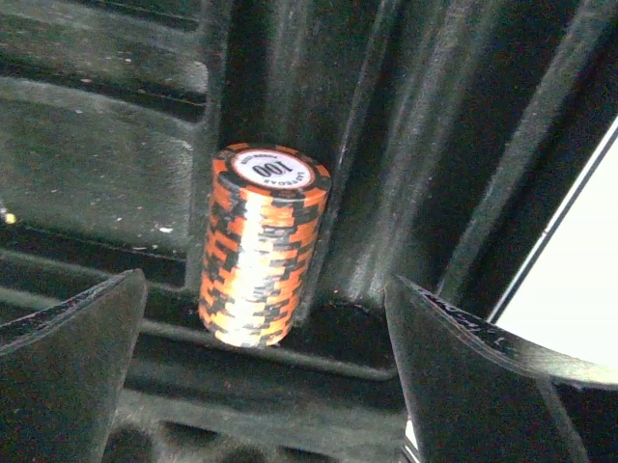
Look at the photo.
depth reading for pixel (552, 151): 12.0 cm
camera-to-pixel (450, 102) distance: 13.9 cm
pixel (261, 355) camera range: 17.0 cm
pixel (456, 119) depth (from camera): 14.0 cm
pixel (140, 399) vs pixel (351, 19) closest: pixel (351, 19)
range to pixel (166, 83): 14.3 cm
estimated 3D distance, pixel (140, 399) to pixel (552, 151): 16.5 cm
